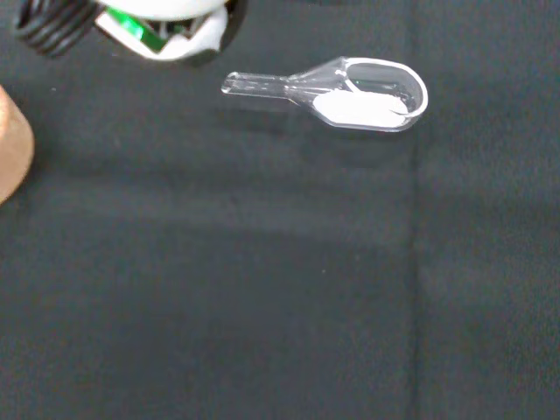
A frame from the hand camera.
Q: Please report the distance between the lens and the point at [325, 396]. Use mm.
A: Estimated at 224 mm.
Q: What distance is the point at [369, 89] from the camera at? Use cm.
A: That's 27.6 cm.
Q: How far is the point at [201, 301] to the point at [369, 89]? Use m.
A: It's about 0.136 m.
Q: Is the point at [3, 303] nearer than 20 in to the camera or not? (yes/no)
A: Yes.
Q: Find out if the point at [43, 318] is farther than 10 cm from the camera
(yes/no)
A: Yes.
